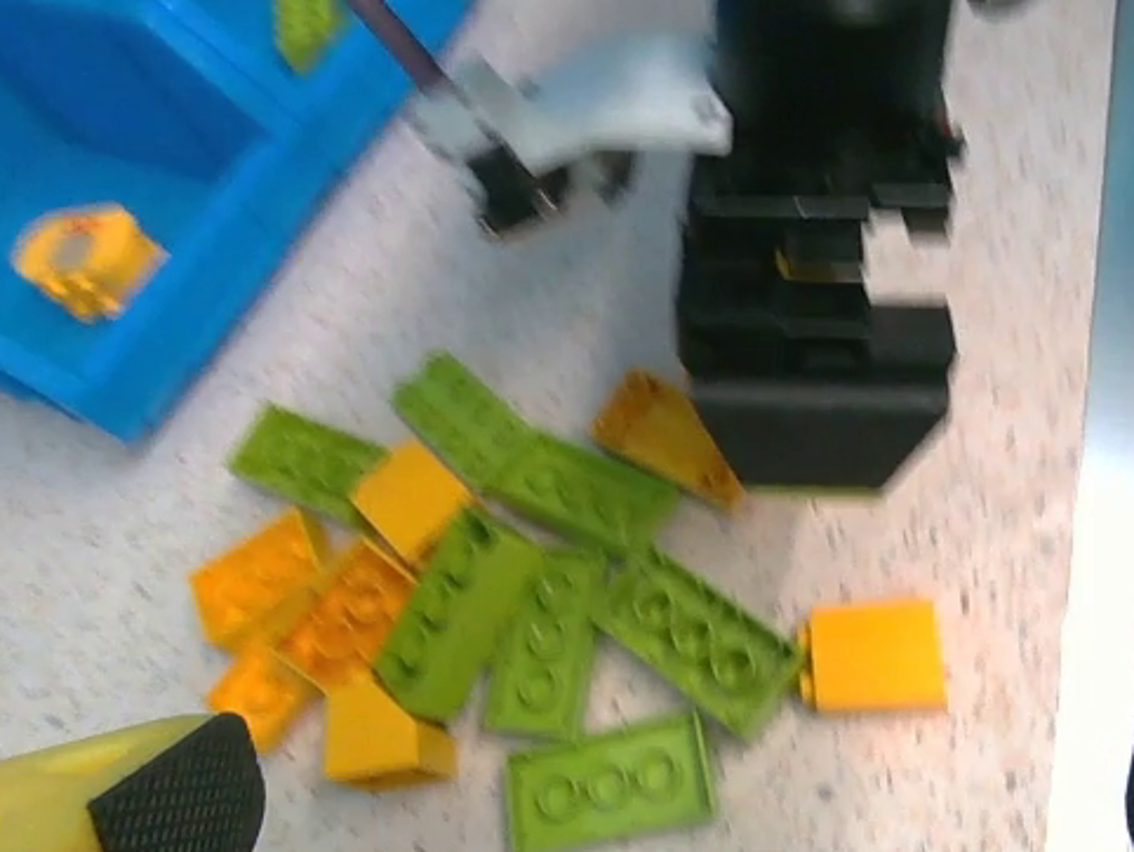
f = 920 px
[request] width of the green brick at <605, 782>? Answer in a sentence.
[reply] The span of the green brick at <605, 782> from edge to edge is 32 mm.
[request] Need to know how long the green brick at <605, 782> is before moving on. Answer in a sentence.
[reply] The length of the green brick at <605, 782> is about 66 mm.
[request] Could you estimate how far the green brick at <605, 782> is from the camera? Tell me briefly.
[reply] The depth of the green brick at <605, 782> is 283 mm.
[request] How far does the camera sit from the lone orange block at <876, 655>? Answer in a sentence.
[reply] The depth of the lone orange block at <876, 655> is 276 mm.
